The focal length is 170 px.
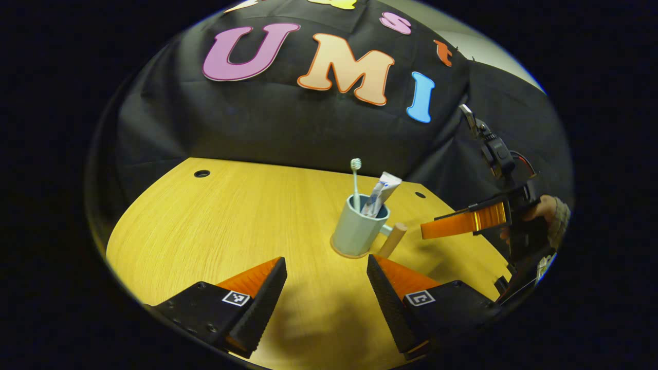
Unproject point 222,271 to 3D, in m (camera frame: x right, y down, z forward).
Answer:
(-0.159, 0.138, 0.178)

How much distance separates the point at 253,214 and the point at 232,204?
0.062 meters

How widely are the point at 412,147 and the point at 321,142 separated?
17.34 inches

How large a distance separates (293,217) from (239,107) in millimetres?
430

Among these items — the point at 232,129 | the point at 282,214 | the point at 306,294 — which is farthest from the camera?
the point at 232,129

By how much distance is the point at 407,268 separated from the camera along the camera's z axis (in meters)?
0.110

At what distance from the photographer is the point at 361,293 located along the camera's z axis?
20.6cm

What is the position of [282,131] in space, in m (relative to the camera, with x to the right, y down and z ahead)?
(-0.159, -0.222, 0.510)

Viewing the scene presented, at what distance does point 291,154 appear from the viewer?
571 mm

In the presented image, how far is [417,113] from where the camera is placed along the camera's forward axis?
1.946 ft

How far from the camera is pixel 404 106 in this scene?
0.564 metres

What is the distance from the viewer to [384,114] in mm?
567

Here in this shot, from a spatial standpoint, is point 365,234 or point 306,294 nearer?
point 306,294

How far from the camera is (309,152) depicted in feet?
1.922

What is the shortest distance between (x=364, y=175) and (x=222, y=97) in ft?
2.166

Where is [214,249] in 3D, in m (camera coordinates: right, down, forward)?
(-0.190, 0.113, 0.207)

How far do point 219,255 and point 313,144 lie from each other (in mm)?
493

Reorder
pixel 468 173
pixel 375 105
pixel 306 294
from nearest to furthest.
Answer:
1. pixel 306 294
2. pixel 375 105
3. pixel 468 173

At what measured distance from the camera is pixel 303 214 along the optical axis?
1.204ft

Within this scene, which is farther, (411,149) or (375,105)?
(411,149)

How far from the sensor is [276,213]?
0.346m

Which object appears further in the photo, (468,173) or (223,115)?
(468,173)

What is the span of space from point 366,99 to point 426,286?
0.632 meters
